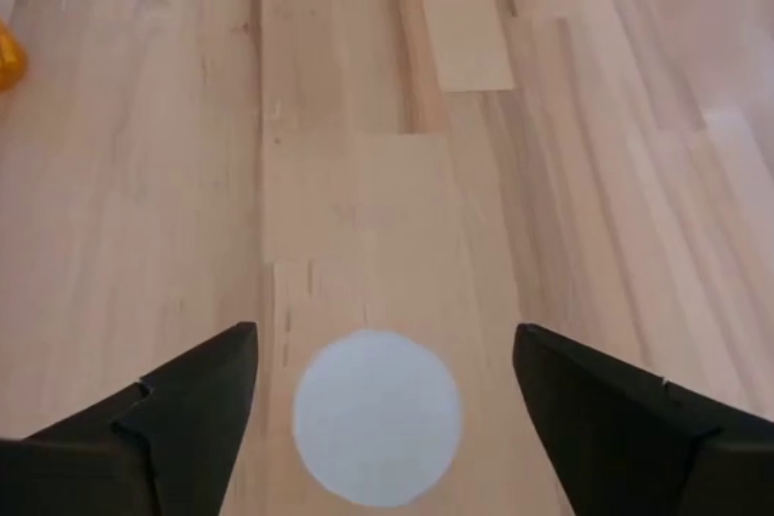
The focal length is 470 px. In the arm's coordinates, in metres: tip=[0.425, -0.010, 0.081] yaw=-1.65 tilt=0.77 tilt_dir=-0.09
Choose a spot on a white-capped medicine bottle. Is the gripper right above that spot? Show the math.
White-capped medicine bottle: pixel (374, 416)
Spot straight below the gripper: (385, 359)
Gap right in the picture: about -0.003 m
Gap up in the picture: about -0.014 m
Picture right, in the arm's axes = (cos(yaw), sin(yaw)) = (cos(-1.65), sin(-1.65)) = (-0.079, -0.997)
Picture up, in the arm's axes = (-sin(yaw), cos(yaw)) = (0.997, -0.079)
Move = gap right * picture right + gap up * picture up = -0.003 * (-0.079, -0.997) + (-0.014) * (0.997, -0.079) = (-0.014, 0.004) m
New position = tip + move = (0.425, -0.010) + (-0.014, 0.004) = (0.411, -0.006) m
Distance to move = sqrt((-0.014)^2 + 0.004^2) = 0.015 m
Lined up (within 0.02 m)? 0.015 < 0.02, so yes
